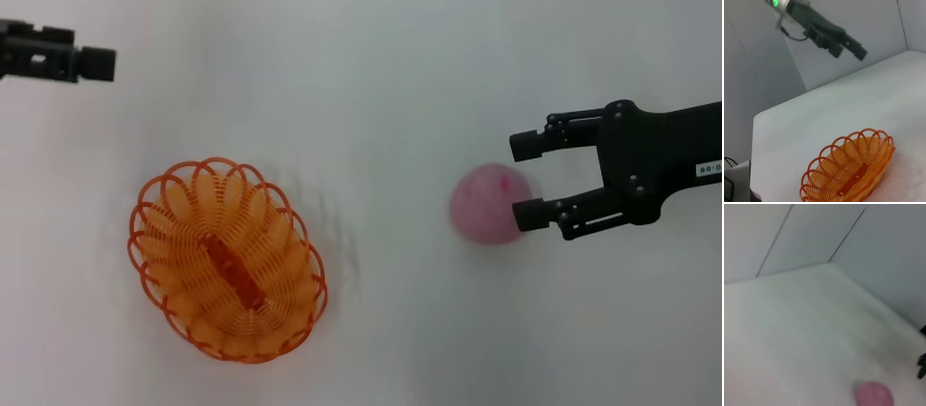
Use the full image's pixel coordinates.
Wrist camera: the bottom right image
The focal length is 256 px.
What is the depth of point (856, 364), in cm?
54.4
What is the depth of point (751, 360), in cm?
41.9
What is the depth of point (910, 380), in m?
0.595
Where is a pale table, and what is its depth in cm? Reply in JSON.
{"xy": [768, 330], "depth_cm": 49.2}
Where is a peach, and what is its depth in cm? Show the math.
Position in the image: (874, 394)
Edge pixels: (856, 393), (891, 393)
Span in pixels = 891 - 856 = 35 px
Actual span: about 5.9 cm
Depth = focal length * actual span / span in pixels = 256 * 5.9 / 35 = 43.2 cm
